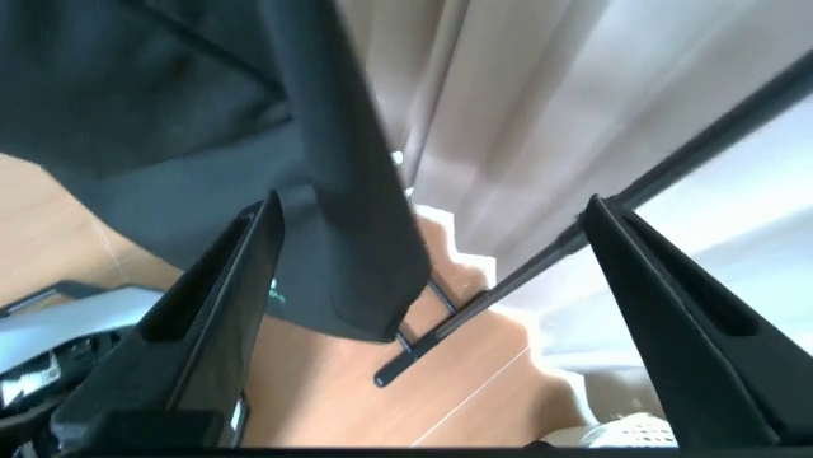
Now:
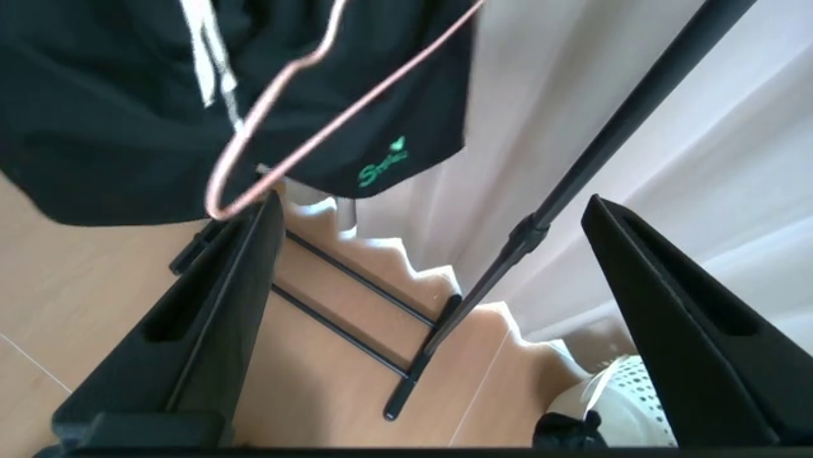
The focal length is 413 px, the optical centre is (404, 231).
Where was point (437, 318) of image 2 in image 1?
[460, 306]
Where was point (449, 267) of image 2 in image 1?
[491, 260]
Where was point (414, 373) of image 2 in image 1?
[418, 350]
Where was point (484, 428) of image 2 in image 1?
[468, 430]
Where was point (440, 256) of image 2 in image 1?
[487, 243]
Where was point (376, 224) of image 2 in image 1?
[434, 191]
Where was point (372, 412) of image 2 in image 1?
[364, 372]
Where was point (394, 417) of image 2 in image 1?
[383, 385]
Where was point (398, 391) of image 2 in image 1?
[396, 361]
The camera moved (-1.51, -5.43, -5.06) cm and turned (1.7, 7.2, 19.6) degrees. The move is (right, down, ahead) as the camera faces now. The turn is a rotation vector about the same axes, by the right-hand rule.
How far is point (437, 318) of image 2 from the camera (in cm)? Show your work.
Same point in image 1: (460, 306)
Lens distortion: small
With the camera's turn undone = (460, 306) rotated by (-1.7, -7.2, -19.6) degrees = (433, 303)
Parallax in y = 303 - 318 = -15 px
Pixels from centre = 303 - 231 = 72 px
Depth = (focal length * move down - pixels from centre * move ahead) / parallax = (413 * (-5.43) - 72 * (-5.06)) / (-15) = (-2242.59 - (-364.32)) / (-15) = -1878.27 / (-15) = 125.2 cm
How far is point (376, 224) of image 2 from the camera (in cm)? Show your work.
Same point in image 1: (434, 191)
Lens distortion: small
With the camera's turn undone = (434, 191) rotated by (-1.7, -7.2, -19.6) degrees = (370, 204)
Parallax in y = 204 - 224 = -20 px
Pixels from centre = 204 - 231 = -27 px
Depth = (focal length * move down - pixels from centre * move ahead) / parallax = (413 * (-5.43) - (-27) * (-5.06)) / (-20) = (-2242.59 - 136.62) / (-20) = -2379.21 / (-20) = 119.0 cm
